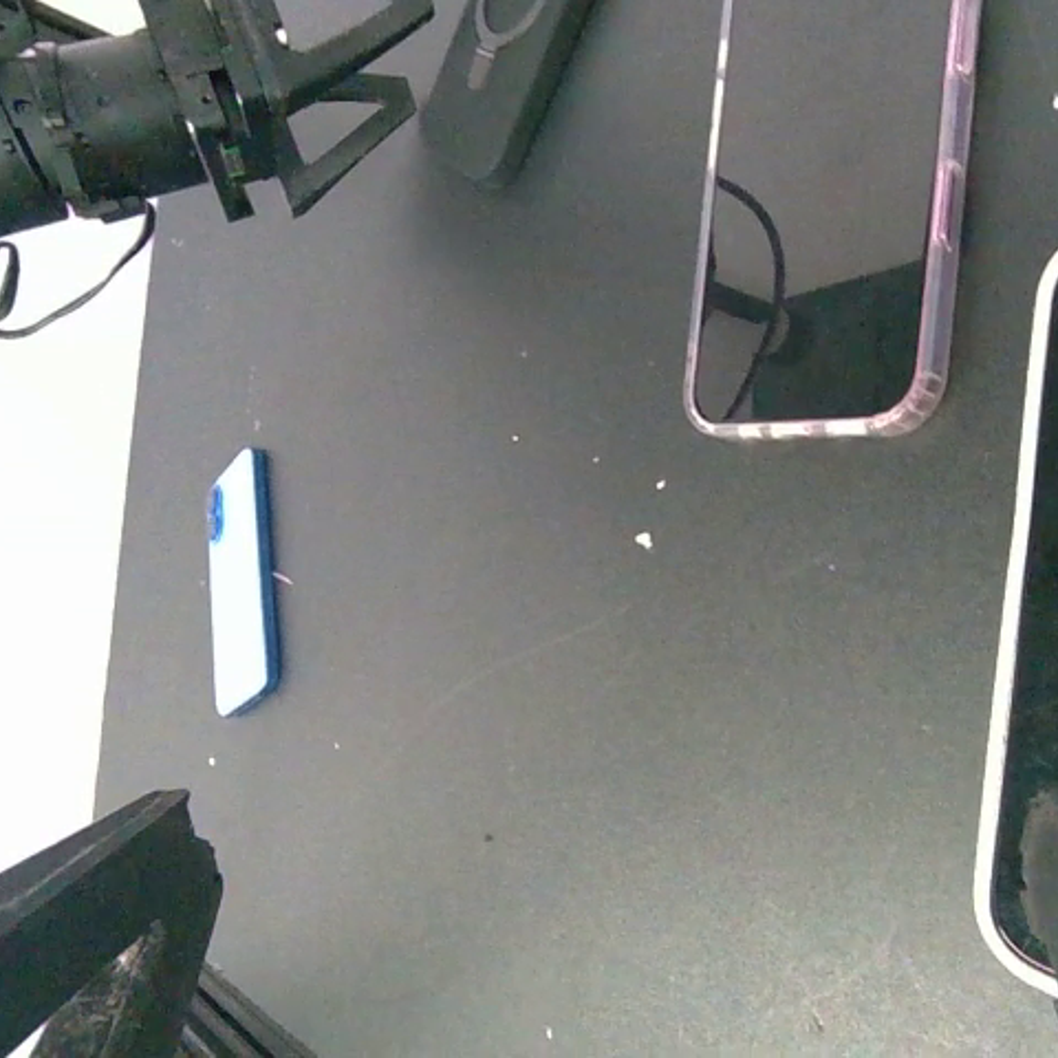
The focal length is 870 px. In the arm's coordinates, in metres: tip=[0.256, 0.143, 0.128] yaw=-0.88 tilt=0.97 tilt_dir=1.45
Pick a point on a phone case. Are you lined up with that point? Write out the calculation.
Phone case: at (499, 82)
Going straight down, the gripper lands at: (1014, 768)
Offset right in the picture ≈ -0.172 m
Offset up in the picture ≈ 0.252 m
Picture right, in the arm's axes = (cos(yaw), sin(yaw)) = (cos(-0.88), sin(-0.88)) = (0.637, -0.771)
Picture up, in the arm's axes = (-sin(yaw), cos(yaw)) = (0.771, 0.637)
Move = offset right · picture right + offset up · picture up = -0.172 · (0.637, -0.771) + 0.252 · (0.771, 0.637) = (0.085, 0.293) m
Target = tip + move = (0.256, 0.143) + (0.085, 0.293) = (0.341, 0.436) m
Length of the move = √(0.085² + 0.293²) = 0.305 m
Lined up (within 0.02 m)? 0.305 ≥ 0.02, so no
